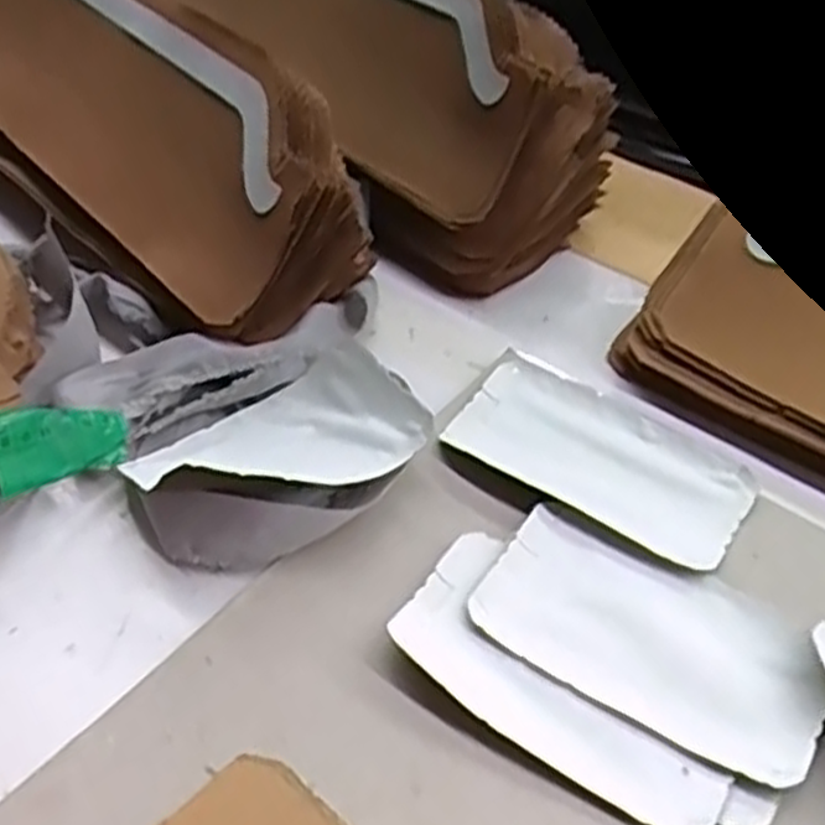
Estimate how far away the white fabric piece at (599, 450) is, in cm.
39.2
